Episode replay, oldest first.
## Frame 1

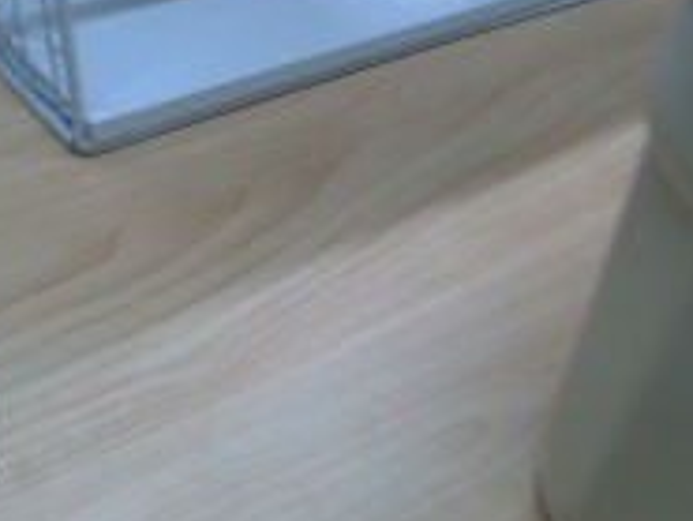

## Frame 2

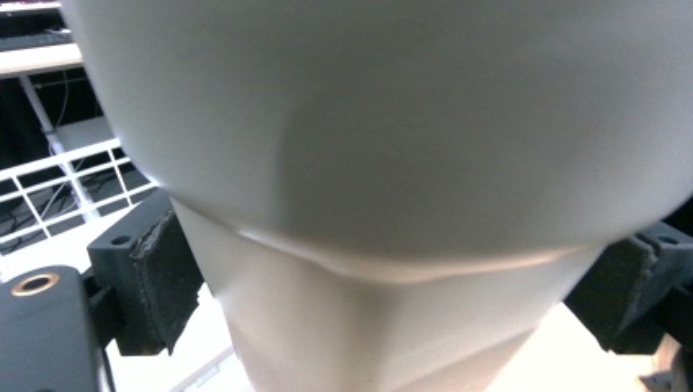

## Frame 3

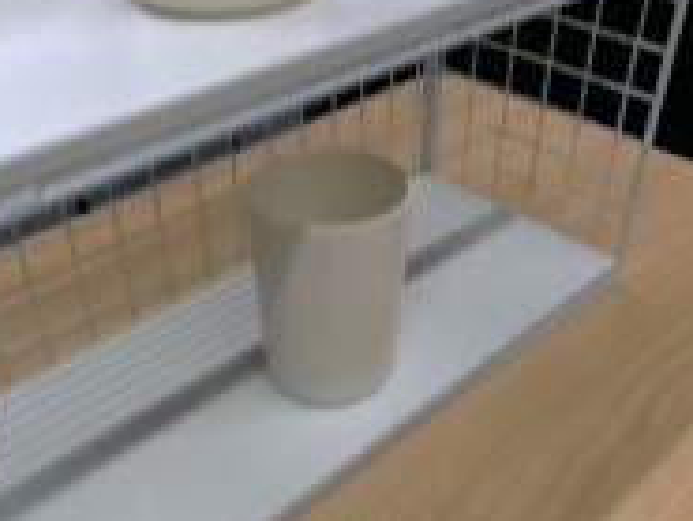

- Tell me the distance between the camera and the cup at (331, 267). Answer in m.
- About 0.337 m
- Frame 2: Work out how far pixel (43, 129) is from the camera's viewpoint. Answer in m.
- About 1.437 m
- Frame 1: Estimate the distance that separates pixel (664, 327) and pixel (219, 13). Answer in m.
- About 0.283 m
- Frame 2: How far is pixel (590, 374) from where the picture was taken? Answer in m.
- About 0.368 m
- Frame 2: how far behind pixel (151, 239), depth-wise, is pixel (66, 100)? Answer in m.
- About 1.449 m
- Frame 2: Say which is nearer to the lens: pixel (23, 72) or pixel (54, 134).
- Pixel (23, 72)
